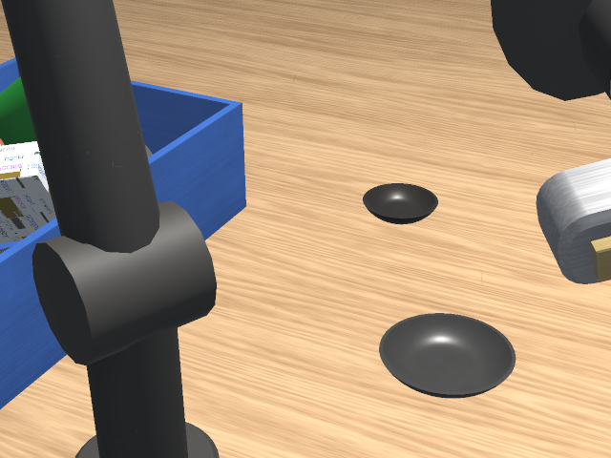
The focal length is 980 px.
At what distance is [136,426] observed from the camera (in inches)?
24.24

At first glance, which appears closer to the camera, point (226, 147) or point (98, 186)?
point (98, 186)

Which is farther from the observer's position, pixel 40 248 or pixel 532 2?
pixel 40 248

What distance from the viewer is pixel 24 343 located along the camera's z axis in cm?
77.7

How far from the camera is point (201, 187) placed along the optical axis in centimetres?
96.7

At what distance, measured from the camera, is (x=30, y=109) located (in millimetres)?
555

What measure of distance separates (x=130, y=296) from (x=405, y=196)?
54.9 centimetres

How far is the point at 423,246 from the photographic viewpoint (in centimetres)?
98.5

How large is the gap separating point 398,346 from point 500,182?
0.353 m

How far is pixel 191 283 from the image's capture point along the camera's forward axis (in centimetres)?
58.1

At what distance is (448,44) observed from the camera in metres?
1.518

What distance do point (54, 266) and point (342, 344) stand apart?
0.338 meters

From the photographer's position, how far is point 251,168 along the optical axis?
114.2 cm

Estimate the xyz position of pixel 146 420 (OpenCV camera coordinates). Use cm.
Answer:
(-9.9, 12.0, 61.5)

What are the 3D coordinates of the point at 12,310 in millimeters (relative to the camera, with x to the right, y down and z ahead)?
(-225, 63, 756)

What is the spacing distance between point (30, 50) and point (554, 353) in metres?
0.508

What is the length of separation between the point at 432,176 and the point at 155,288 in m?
0.609

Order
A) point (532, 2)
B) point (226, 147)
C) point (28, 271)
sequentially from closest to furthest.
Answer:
point (532, 2) < point (28, 271) < point (226, 147)

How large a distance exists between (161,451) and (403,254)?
406 mm

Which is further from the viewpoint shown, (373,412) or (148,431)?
(373,412)

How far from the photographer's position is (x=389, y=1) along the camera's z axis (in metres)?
1.717

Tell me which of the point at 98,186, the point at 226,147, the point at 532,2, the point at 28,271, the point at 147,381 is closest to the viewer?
the point at 532,2

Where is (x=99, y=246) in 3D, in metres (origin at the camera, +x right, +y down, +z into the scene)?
(-0.117, 0.010, 0.560)
